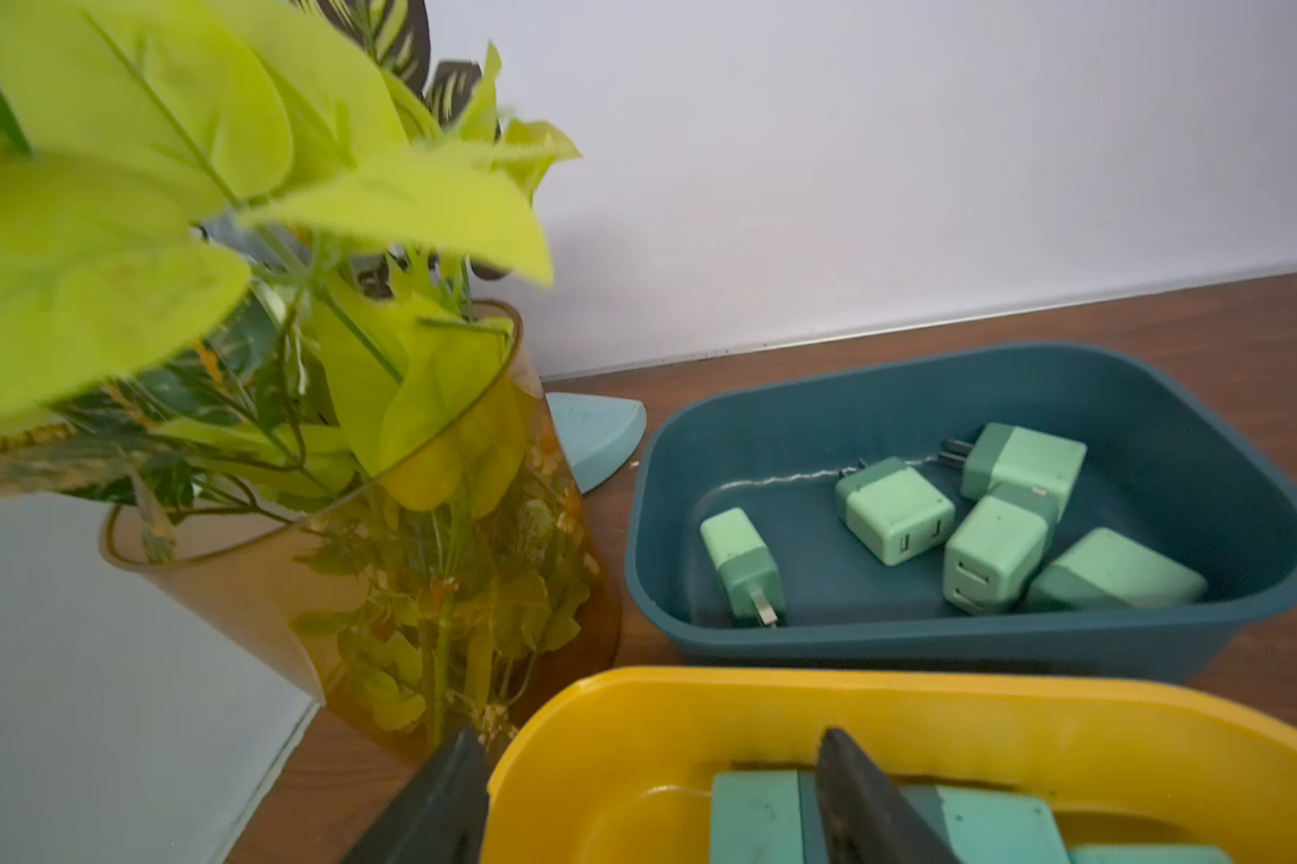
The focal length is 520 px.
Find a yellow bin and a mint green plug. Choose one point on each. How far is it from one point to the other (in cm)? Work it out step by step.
Yellow bin: at (1148, 763), depth ≈ 15.8 cm
Mint green plug: at (893, 508), depth ≈ 26.5 cm
Gap in the image plane ≈ 6.6 cm
Depth gap = 26.5 - 15.8 = 10.7 cm
Distance = sqrt(gap in the image plane^2 + depth gap^2) = sqrt(6.6^2 + 10.7^2) = 12.6 cm
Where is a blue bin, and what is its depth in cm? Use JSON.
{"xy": [1179, 482], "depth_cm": 21.5}
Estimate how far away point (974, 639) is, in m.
0.17
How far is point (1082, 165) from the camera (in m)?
0.38
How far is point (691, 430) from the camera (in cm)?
32.5
